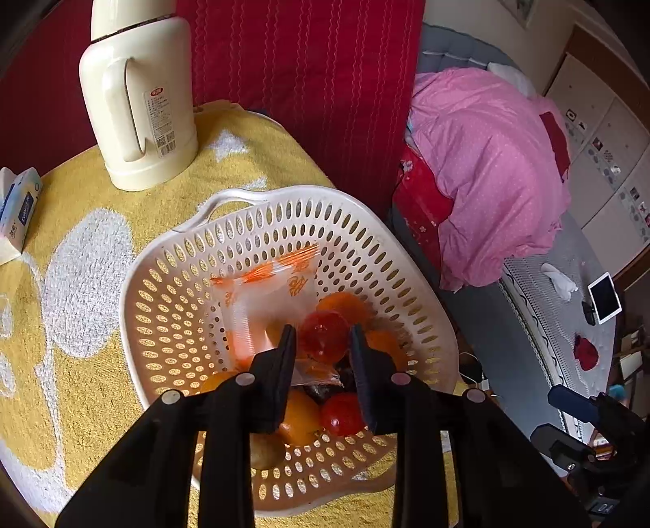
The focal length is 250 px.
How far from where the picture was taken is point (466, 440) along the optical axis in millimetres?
52

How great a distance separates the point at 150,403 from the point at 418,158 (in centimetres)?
119.5

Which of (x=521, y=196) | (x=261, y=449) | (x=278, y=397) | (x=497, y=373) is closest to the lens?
(x=278, y=397)

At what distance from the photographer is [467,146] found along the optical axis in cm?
75.6

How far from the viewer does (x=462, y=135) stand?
764 millimetres

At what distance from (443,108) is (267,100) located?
785 mm

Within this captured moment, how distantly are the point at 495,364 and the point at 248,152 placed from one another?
1.193 m

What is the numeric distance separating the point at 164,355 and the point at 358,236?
0.147 metres

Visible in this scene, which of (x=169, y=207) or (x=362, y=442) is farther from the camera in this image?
(x=169, y=207)

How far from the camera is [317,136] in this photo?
2.529ft

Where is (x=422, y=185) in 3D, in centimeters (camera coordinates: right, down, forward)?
(43.7, -35.8, 99.2)

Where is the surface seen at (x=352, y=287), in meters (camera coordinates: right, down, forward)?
(0.022, 0.015, 0.187)

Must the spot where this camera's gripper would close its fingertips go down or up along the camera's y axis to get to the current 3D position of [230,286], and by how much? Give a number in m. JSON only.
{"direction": "up", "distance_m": 0.023}

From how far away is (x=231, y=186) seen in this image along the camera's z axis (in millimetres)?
241

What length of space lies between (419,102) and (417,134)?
0.177 meters

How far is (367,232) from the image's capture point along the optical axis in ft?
0.531

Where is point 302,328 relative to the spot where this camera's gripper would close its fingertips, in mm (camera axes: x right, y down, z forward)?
(-11, -1, 4)

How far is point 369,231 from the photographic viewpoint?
16.0 centimetres

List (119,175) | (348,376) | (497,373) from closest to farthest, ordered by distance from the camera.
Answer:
(348,376) → (119,175) → (497,373)

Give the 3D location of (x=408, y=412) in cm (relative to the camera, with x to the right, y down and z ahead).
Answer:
(2.6, 4.4, 6.3)

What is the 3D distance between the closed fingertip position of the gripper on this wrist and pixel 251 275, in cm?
5.7

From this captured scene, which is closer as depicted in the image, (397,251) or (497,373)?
(397,251)

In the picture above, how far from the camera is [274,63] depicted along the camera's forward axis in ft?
1.765

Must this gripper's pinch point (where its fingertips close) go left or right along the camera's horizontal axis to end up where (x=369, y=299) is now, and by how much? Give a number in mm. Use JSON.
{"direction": "right", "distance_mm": 34}

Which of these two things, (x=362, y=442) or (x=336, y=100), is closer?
(x=362, y=442)

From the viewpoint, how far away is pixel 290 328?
0.378 ft

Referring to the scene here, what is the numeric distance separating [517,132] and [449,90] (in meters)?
0.419
